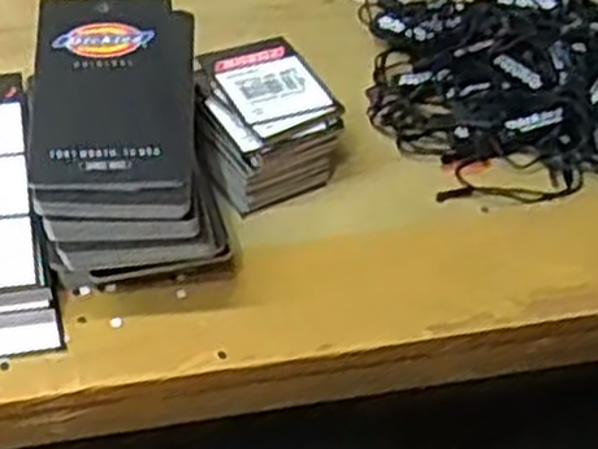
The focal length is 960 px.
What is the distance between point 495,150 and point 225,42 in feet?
0.412

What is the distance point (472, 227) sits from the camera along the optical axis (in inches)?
14.69

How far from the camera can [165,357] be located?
0.315 metres

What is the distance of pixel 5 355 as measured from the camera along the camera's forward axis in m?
0.305

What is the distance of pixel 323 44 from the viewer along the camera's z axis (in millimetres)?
443

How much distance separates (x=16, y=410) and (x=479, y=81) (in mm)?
231

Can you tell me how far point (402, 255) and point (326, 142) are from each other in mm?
51

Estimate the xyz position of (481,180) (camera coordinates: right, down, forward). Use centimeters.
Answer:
(6.6, -1.6, 39.2)

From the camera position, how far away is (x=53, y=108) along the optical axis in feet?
1.078

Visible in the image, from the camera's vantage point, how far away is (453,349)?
1.114 feet

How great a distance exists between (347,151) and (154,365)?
0.127m

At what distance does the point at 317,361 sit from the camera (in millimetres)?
325

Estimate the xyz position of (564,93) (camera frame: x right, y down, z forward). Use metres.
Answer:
(0.097, -0.049, 0.405)

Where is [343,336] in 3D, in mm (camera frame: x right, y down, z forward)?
(14, 37, 329)

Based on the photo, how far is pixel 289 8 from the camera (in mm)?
463

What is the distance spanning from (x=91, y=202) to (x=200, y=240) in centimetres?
3.8

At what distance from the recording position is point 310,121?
36.7cm
